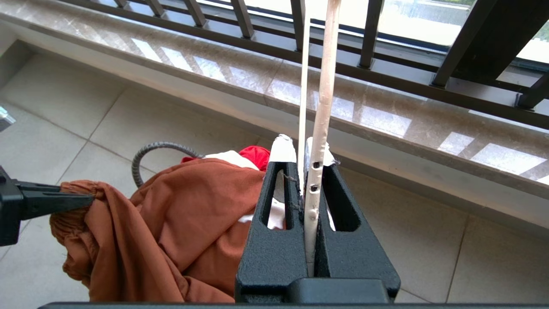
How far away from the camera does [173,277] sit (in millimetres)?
349

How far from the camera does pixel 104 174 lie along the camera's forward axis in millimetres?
925

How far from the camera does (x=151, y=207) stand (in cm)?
39.5

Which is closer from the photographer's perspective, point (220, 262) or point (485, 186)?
point (220, 262)

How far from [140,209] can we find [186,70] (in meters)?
0.37

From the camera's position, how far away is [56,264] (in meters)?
0.83

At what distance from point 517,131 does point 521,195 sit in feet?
0.45

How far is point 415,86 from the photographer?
465 millimetres

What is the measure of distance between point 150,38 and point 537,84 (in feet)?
2.58

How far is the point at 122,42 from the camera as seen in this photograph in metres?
0.72

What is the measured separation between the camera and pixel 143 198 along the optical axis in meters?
0.42

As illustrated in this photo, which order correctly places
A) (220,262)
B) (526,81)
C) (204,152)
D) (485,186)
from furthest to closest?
(204,152)
(485,186)
(526,81)
(220,262)

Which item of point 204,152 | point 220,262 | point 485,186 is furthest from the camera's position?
point 204,152

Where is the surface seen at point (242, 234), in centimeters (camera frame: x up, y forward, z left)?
(-10.4, 36.0, 4.5)

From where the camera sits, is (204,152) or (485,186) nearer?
(485,186)

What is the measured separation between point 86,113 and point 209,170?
927 mm

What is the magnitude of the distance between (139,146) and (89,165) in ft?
0.64

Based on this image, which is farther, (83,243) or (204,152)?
(204,152)

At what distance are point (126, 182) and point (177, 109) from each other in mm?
290

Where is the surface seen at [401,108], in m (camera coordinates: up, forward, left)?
(0.083, 0.510, -0.228)

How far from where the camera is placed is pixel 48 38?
92.6 centimetres

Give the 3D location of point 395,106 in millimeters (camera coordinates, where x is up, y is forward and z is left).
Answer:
(88, 514, -219)

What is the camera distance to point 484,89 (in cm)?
43.6
